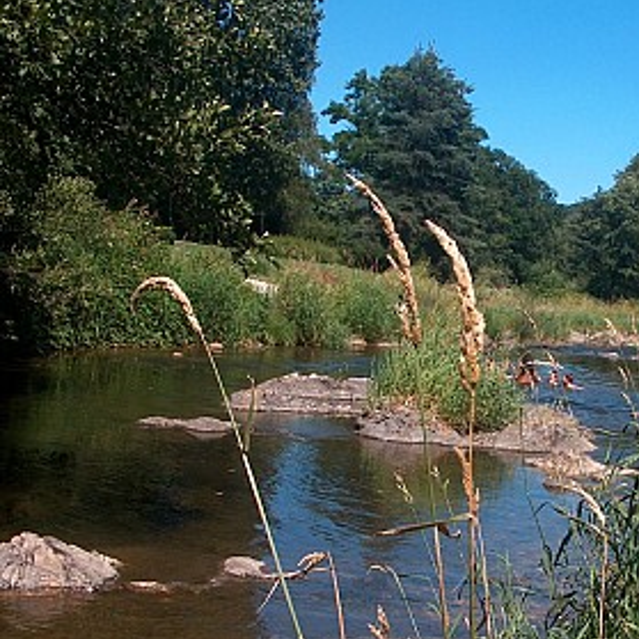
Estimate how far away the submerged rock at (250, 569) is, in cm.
769.3
